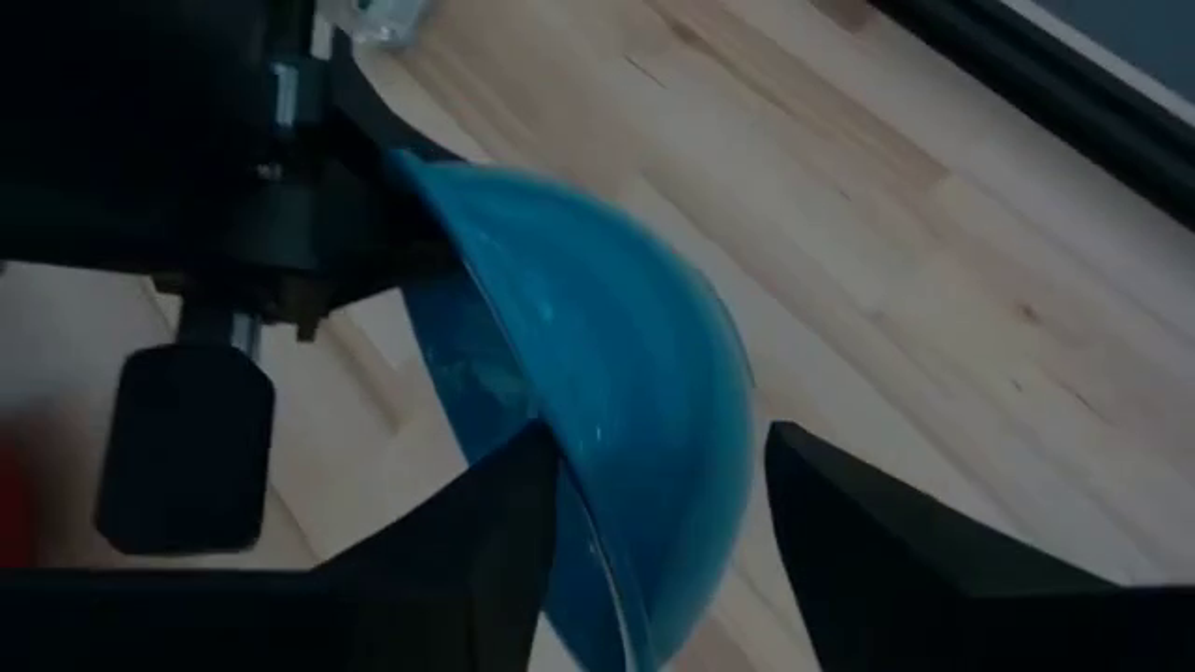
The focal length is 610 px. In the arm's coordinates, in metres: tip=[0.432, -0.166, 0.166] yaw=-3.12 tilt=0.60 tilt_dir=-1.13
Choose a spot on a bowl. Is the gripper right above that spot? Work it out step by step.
Bowl: pixel (598, 374)
Spot straight below the gripper: (663, 442)
Error right in the image ~ -0.010 m
Error up in the image ~ 0.011 m
Image right, in the arm's axes = (cos(yaw), sin(yaw)) = (cos(-3.12), sin(-3.12)) = (-1.000, -0.022)
Image up, in the arm's axes = (-sin(yaw), cos(yaw)) = (0.022, -1.000)
Move = error right * image right + error up * image up = -0.010 * (-1.000, -0.022) + 0.011 * (0.022, -1.000) = (0.010, -0.011) m
Target = tip + move = (0.432, -0.166) + (0.010, -0.011) = (0.442, -0.177) m
Distance to move = sqrt(0.010**2 + (-0.011)**2) = 0.015 m
Lined up (within 0.02 m)? 0.015 < 0.02, so yes
